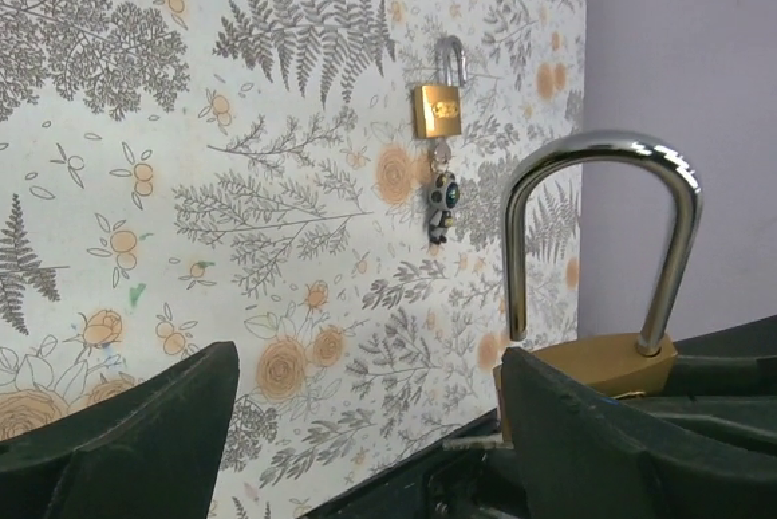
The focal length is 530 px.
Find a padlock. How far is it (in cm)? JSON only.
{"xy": [434, 102], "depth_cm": 41.4}
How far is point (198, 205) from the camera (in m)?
0.289
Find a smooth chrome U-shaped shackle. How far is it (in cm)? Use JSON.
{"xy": [638, 149], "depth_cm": 11.1}
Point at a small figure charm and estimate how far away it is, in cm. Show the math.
Position in the image: (444, 195)
Opposite edges: (444, 172), (444, 243)
Size in pixels = 243 - 172 = 71 px
True size ≈ 6.1 cm
Distance = focal length × true size / size in pixels = 530 × 6.1 / 71 = 45.5 cm
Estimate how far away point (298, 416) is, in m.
0.355
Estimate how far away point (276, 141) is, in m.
0.323
